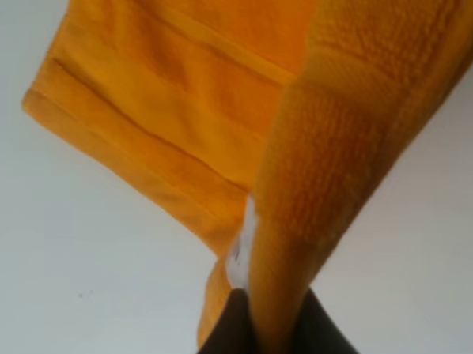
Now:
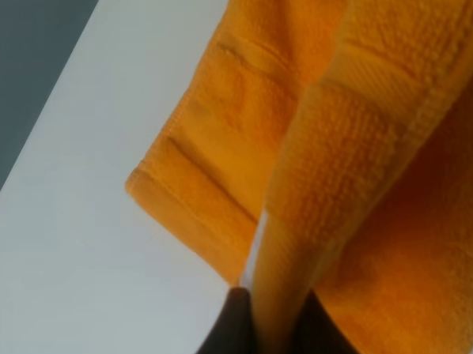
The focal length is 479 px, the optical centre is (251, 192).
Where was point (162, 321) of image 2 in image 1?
[78, 218]
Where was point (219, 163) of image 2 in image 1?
[101, 74]
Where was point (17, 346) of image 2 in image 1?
out of view
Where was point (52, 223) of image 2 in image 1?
out of view
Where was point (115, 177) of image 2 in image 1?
[16, 103]
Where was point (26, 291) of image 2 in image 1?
out of view
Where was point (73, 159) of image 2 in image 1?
out of view
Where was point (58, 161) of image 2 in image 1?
out of view
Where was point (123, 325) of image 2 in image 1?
[46, 227]
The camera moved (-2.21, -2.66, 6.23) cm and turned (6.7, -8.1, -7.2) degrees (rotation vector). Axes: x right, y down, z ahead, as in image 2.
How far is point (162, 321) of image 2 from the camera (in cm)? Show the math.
Match in image 1: (78, 218)
Lens distortion: small
Corrected for the turn = (78, 218) rotated by (-6.7, 8.1, 7.2) degrees = (145, 255)
Parallax in y = 255 − 321 = -66 px
Pixels from centre = 255 − 192 = 63 px
Depth = (focal length × move down − pixels from centre × move ahead) ÷ parallax = (479 × (-2.66) − 63 × 6.23) ÷ (-66) = (-1274.14 − 392.49) ÷ (-66) = -1666.63 ÷ (-66) = 25.3 cm
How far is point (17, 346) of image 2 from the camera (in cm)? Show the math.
Match in image 1: out of view, so can't triangulate
Estimated depth ≈ 30.1 cm
